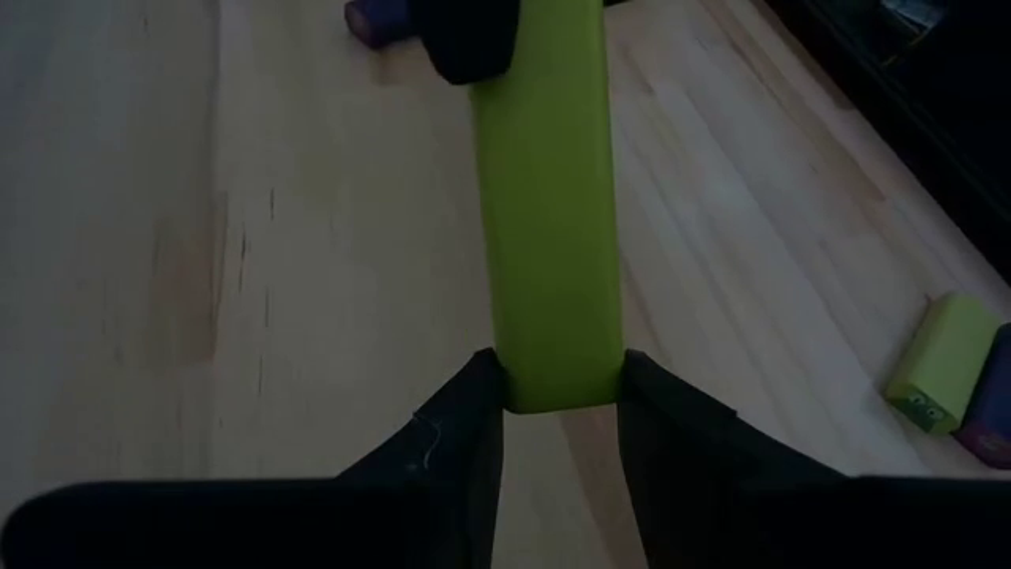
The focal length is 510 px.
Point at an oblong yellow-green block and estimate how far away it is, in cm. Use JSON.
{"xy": [542, 124], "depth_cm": 8.7}
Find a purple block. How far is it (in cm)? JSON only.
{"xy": [984, 433], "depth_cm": 20.2}
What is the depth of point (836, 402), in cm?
20.9
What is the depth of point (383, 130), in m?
0.237
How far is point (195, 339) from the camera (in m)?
0.168
